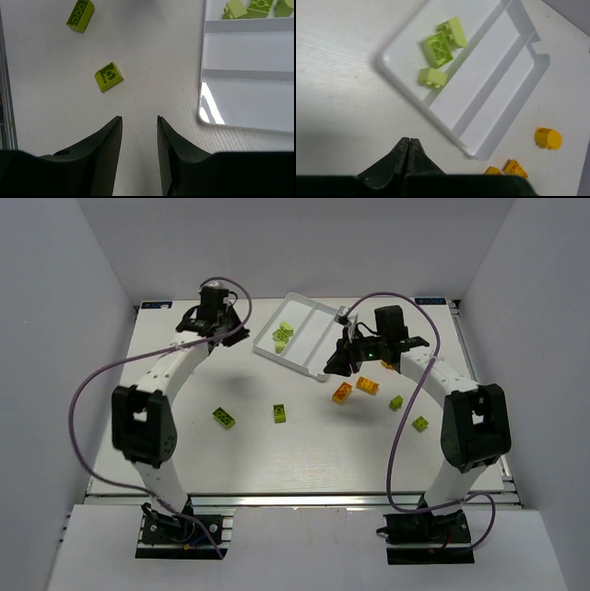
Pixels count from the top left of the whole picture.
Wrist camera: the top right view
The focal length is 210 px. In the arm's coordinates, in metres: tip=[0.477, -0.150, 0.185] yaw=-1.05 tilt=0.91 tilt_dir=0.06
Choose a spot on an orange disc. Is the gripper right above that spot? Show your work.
Orange disc: at (547, 138)
Where the gripper would land: (356, 121)
Error right in the image ≈ 0.410 m
Error up in the image ≈ -0.057 m
Image right, in the arm's axes = (cos(yaw), sin(yaw)) = (cos(-1.05), sin(-1.05)) = (0.498, -0.867)
Image up, in the arm's axes = (-sin(yaw), cos(yaw)) = (0.867, 0.498)
Move = error right × image right + error up × image up = 0.410 × (0.498, -0.867) + (-0.057) × (0.867, 0.498) = (0.155, -0.384) m
Goal = tip + move = (0.477, -0.150) + (0.155, -0.384) = (0.632, -0.534) m
Length of the move = √(0.155² + (-0.384)²) = 0.414 m
Lined up (within 0.02 m)? 0.414 ≥ 0.02, so no
